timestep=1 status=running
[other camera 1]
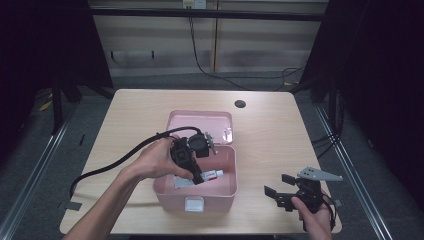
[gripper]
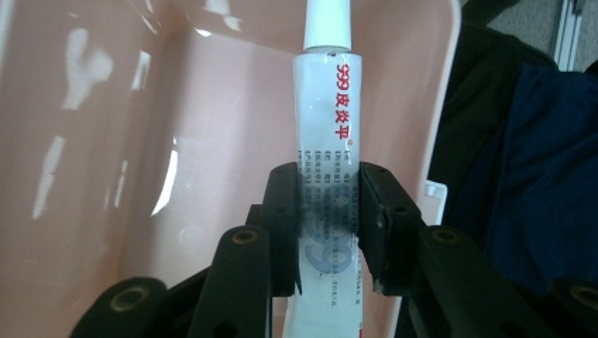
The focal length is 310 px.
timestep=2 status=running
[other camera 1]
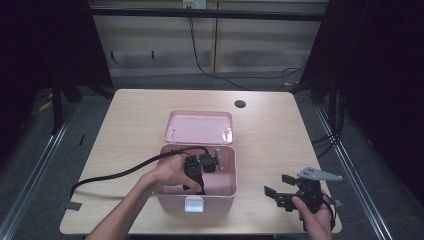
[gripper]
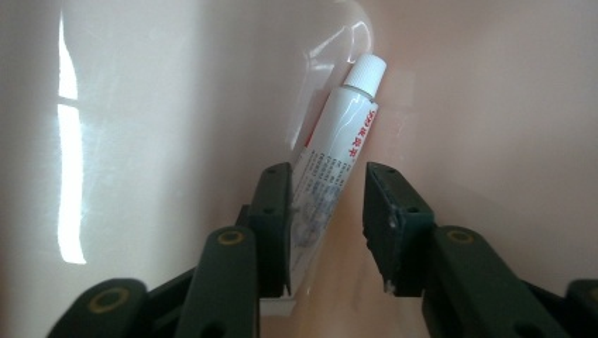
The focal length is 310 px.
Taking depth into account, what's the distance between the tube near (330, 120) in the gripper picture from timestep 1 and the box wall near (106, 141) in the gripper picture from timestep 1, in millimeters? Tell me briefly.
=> Looks like 167 millimeters.
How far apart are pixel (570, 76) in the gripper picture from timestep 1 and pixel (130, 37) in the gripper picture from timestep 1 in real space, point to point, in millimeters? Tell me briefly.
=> My estimate is 427 millimeters.
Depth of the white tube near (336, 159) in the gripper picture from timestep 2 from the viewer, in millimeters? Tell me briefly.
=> It's roughly 135 millimeters from the lens.
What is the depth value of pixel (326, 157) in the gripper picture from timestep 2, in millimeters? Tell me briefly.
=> Close to 133 millimeters.
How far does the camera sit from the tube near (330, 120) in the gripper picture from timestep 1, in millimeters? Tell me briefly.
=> 91 millimeters.
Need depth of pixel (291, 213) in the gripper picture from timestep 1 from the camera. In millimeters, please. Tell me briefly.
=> It's 76 millimeters away.
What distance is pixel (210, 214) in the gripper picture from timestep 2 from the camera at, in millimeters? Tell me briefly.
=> It's about 137 millimeters away.
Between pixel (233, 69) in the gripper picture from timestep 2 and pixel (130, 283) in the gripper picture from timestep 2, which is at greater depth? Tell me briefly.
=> Pixel (233, 69) in the gripper picture from timestep 2 sits farther back.
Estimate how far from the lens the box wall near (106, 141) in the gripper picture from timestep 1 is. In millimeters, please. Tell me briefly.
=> 193 millimeters from the camera.
